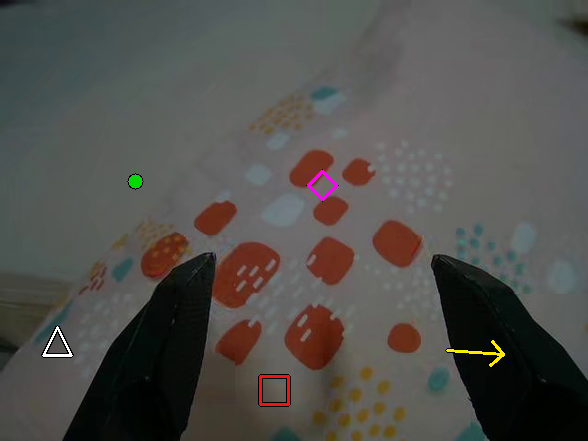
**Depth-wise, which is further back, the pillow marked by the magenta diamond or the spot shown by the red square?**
The pillow marked by the magenta diamond

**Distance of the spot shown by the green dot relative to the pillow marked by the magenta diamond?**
267 millimeters

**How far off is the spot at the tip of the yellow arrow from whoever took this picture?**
74 millimeters

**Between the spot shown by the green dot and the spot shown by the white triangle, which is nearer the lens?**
The spot shown by the white triangle

